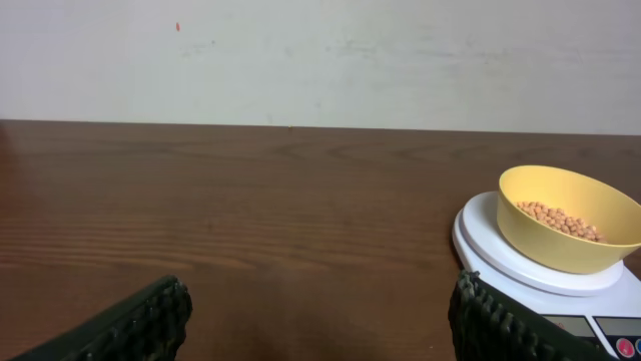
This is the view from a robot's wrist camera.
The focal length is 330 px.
How far is it, along the gripper's heading, from the fingertips to the bowl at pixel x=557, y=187?
A) 51 cm
B) 23 cm
B
What's the distance between the gripper's fingertips and the scale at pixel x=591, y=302?
A) 14 cm
B) 30 cm
B
right shift needed to reach the bowl?
A) Yes
B) No
A
